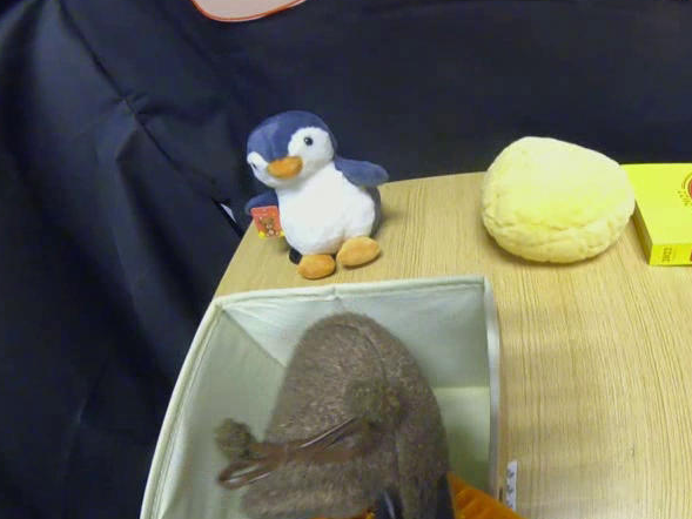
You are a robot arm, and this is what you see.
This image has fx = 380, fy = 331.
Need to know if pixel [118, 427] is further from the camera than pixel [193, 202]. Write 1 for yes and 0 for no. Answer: 0
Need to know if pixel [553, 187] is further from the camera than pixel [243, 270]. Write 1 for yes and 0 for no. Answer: 0
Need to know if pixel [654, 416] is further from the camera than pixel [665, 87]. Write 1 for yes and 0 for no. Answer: 0
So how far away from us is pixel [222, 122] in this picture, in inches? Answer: 31.0
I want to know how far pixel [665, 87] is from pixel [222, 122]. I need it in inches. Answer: 33.1
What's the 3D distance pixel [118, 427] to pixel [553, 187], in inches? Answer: 34.4
